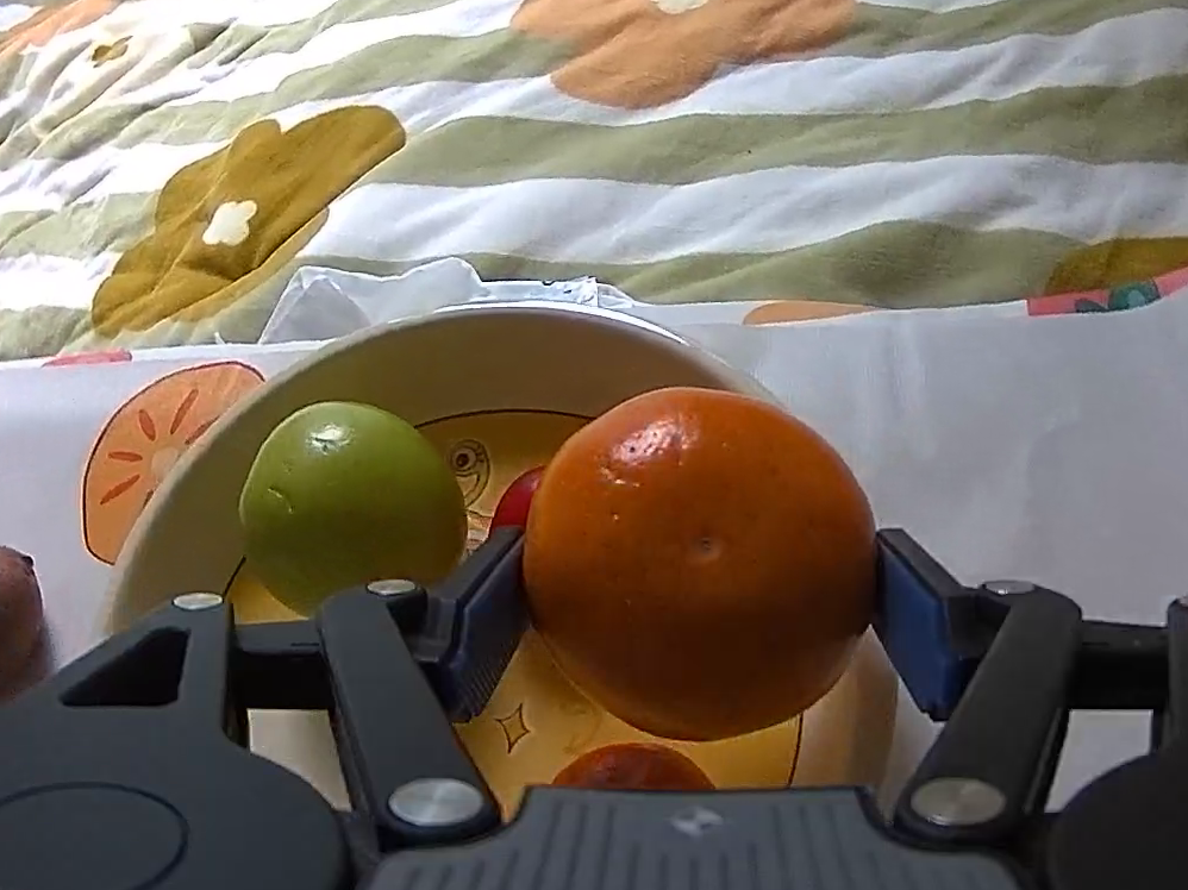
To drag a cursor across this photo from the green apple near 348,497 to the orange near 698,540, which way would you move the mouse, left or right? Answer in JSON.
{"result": "right"}

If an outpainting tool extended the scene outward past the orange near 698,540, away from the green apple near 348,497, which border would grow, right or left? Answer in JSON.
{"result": "right"}

